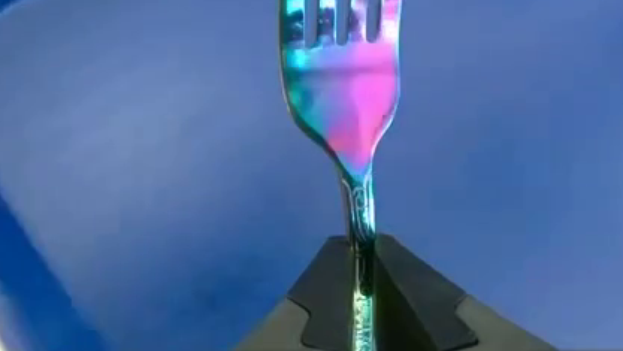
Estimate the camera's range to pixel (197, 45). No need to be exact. Approx. 0.21 metres.
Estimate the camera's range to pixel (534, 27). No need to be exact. Approx. 0.25 metres.
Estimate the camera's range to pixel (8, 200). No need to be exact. Approx. 0.19 metres.
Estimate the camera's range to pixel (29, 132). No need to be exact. Approx. 0.19 metres.
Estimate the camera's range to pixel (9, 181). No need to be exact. Approx. 0.19 metres.
